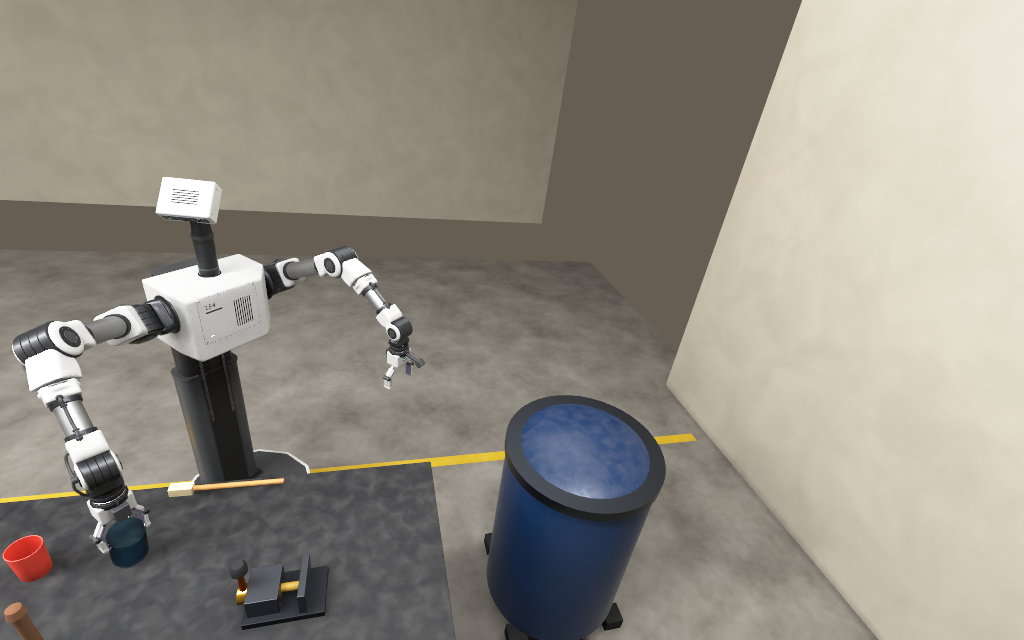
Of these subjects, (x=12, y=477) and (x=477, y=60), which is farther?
(x=477, y=60)

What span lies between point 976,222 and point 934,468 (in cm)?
101.2

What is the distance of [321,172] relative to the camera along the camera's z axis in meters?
6.03

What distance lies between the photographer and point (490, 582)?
211.5 centimetres

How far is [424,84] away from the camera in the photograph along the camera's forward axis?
5.82 meters

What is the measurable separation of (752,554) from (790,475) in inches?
19.45

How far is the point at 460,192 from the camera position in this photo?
6599 mm

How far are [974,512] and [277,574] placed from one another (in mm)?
2485

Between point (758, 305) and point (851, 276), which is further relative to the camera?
point (758, 305)

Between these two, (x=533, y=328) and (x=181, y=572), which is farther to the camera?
(x=533, y=328)

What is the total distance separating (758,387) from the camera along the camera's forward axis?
9.536ft

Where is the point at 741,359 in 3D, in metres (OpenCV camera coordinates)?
(1.465, 0.252, 3.038)

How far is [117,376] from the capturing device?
3.12 m

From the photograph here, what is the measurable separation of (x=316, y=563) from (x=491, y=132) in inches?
233.73

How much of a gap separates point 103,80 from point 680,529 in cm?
687.8

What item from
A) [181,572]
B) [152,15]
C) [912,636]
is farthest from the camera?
[152,15]

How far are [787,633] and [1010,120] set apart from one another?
90.32 inches

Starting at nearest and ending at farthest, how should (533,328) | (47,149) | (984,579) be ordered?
(984,579) → (533,328) → (47,149)

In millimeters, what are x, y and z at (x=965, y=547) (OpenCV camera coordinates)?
(1804, 905, 1894)

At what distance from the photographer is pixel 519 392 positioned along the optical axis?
3.51m

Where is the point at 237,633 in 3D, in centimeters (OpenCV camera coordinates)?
(-62.9, 71.9, 109.1)

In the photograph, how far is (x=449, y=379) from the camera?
354.0cm

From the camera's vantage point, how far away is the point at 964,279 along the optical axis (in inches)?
74.18
